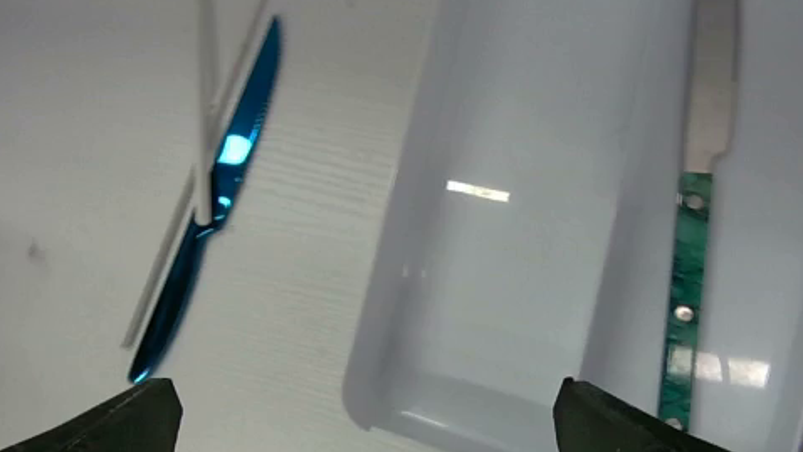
1. Reply with right or left: which side of the white tray at 553,93 is the teal-handled knife at 716,9 on in the image? Return JSON.
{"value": "right"}
2. Seen in the photo, is the teal-handled knife at 716,9 positioned left or right of the knife handle at 178,286? Return JSON.
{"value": "right"}
3. Quick one: in the image, is the teal-handled knife at 716,9 down or up from the white tray at 553,93? Return JSON.
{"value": "up"}
4. Image question: is the teal-handled knife at 716,9 up or down from the knife handle at 178,286? Return JSON.
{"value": "up"}
